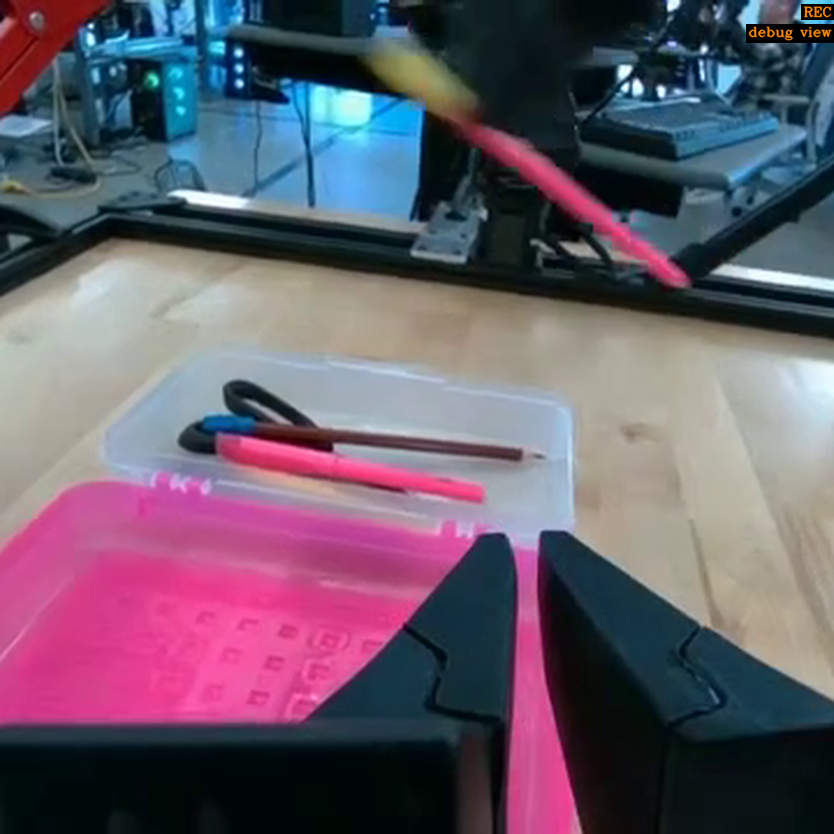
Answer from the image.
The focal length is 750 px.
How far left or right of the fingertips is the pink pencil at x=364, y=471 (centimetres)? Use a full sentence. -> The side-to-side move that centers the gripper on the pink pencil at x=364, y=471 is 5.4 cm left.
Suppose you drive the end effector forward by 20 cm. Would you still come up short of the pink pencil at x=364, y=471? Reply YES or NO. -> YES.
